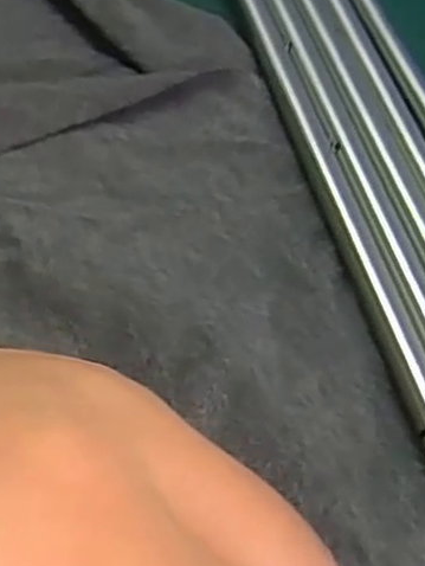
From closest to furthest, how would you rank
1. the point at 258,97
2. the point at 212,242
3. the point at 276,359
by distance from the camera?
the point at 276,359 < the point at 212,242 < the point at 258,97

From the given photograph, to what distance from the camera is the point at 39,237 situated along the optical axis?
0.586 feet

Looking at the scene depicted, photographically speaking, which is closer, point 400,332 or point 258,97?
point 400,332

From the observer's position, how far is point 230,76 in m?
0.210

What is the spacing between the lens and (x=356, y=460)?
0.503ft

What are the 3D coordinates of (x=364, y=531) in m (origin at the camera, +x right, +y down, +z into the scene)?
(0.028, 0.045, 0.141)

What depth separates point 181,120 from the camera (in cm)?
20.7

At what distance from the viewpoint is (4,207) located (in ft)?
0.601

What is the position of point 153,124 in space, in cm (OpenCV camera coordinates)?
(-1.5, -4.0, 20.7)

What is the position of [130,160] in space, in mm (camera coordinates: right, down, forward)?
(-21, -31, 201)

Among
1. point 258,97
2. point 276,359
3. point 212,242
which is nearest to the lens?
point 276,359

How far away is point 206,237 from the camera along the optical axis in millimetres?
188

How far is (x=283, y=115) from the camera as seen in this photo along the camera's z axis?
207mm

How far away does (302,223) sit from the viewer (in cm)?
19.2

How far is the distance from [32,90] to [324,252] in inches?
3.37

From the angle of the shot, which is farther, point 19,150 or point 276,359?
point 19,150

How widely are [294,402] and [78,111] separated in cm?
9.5

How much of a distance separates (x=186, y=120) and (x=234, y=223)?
34 millimetres

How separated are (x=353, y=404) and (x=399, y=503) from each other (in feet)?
0.073

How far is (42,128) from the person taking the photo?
0.663 ft

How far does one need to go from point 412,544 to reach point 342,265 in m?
0.067

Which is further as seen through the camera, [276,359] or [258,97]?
[258,97]
